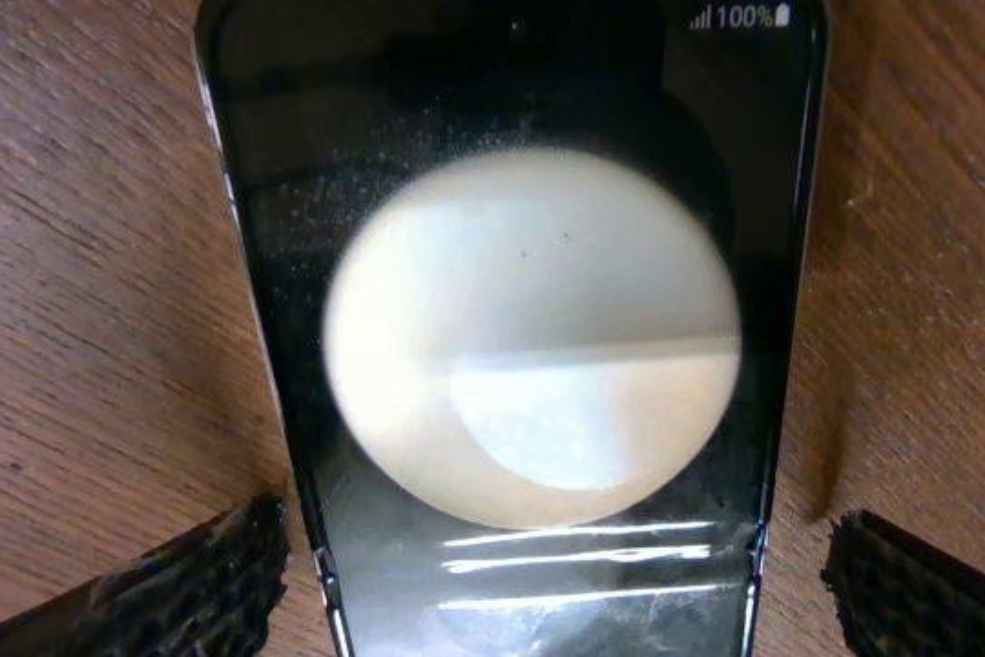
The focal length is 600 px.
Determine, in the wrist camera frame, whether the TCP must shift up or down to point straight at the phone at pixel (362, 90). up
Estimate the camera's range to the phone at pixel (362, 90). Answer in millimetres. 69
Sideways distance, fingertips to the phone at pixel (362, 90) (millimetres)? left by 23
